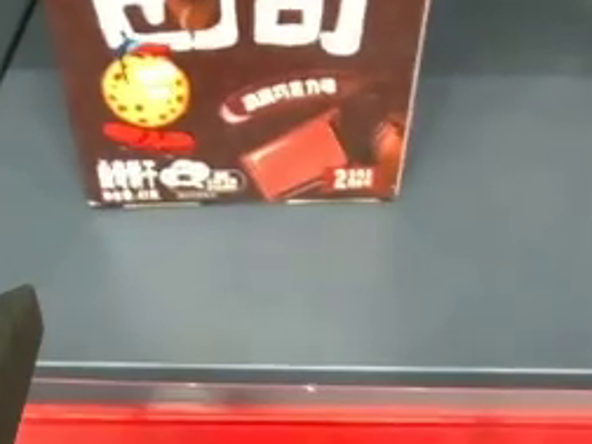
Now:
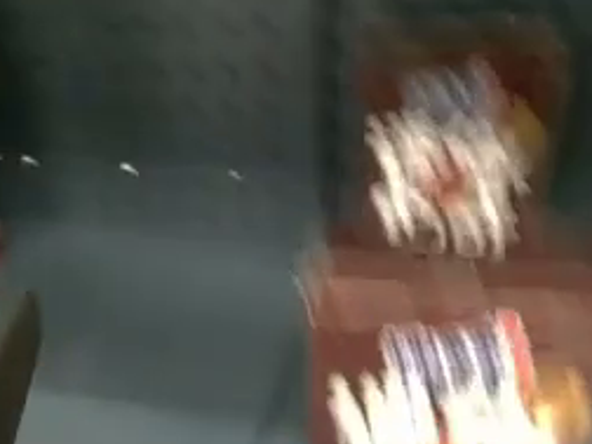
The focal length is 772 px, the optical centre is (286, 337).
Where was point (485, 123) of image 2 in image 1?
out of view
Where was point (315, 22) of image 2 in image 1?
out of view
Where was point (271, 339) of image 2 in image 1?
out of view
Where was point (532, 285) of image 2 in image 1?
out of view
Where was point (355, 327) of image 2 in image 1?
out of view
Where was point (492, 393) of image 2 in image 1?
out of view
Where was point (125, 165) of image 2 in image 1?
out of view
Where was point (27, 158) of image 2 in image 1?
out of view
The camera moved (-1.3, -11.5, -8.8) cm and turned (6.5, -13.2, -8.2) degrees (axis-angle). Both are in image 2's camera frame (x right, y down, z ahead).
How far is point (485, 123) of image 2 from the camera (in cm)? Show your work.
In image 1: out of view, so can't triangulate
Depth ≈ 33.5 cm
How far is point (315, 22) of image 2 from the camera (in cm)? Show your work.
In image 1: out of view, so can't triangulate
Depth ≈ 38.8 cm
